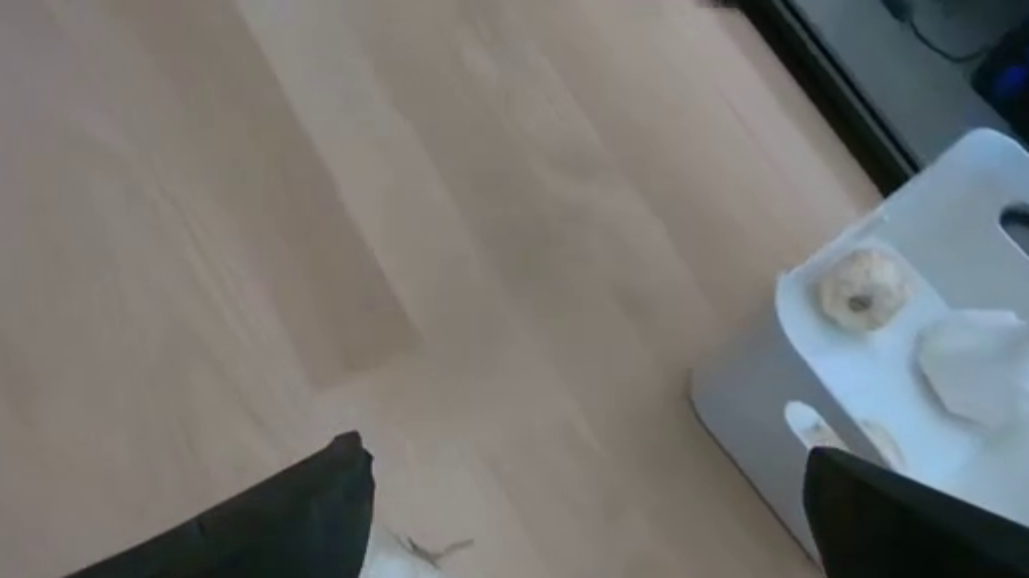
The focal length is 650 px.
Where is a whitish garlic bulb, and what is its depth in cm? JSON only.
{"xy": [865, 291], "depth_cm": 30.2}
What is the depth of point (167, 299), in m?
0.249
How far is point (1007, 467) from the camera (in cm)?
30.3
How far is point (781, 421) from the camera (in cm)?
24.7
